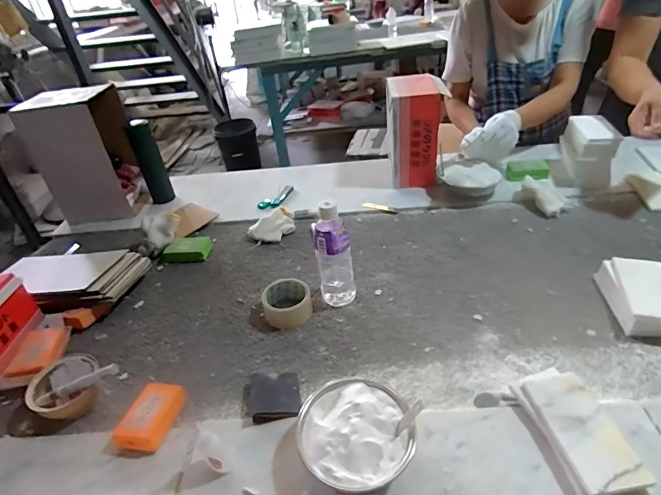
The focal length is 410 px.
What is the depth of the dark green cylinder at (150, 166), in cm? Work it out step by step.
Opposite edges: (133, 119), (166, 203)
Real span ≈ 24.9 cm
Apparent span = √((166 - 133)² + (203 - 119)²) = 90 px
Depth = focal length · real span / apparent span = 410 · 24.9 / 90 = 113.4 cm
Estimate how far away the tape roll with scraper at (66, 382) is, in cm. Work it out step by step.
Opposite edges: (89, 354), (42, 417)
Real span ≈ 12.0 cm
Apparent span = √((89 - 42)² + (417 - 354)²) = 79 px
Depth = focal length · real span / apparent span = 410 · 12.0 / 79 = 62.3 cm
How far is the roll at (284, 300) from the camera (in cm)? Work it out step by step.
Opposite edges: (287, 278), (287, 329)
Real span ≈ 9.7 cm
Apparent span = 329 - 278 = 51 px
Depth = focal length · real span / apparent span = 410 · 9.7 / 51 = 78.0 cm
